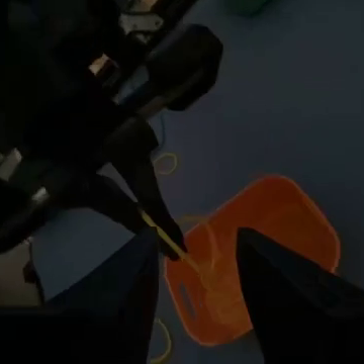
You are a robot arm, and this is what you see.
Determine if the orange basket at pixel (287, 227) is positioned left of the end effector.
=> No
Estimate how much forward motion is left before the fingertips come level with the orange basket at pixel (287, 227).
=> Roughly 7.8 in
